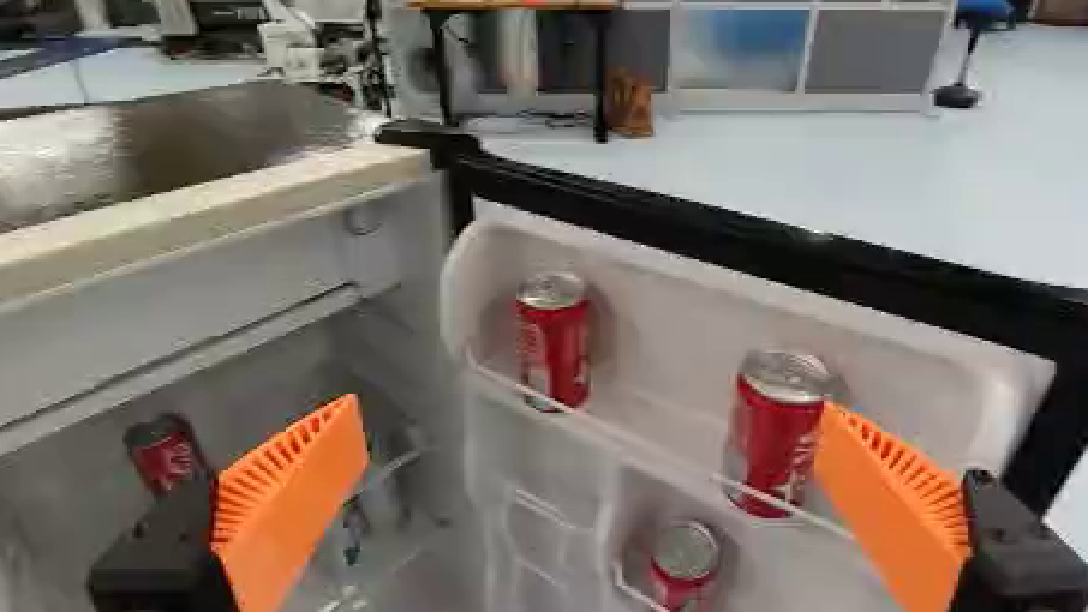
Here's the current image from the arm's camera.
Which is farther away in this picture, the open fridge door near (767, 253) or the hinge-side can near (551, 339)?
The hinge-side can
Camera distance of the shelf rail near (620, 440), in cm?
Approximately 42.9 cm
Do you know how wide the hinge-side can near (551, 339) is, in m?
Approximately 0.052 m
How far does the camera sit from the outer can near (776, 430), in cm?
Approximately 35.2 cm
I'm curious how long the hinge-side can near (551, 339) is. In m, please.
Approximately 0.095 m
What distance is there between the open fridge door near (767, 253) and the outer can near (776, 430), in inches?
Approximately 4.3 in
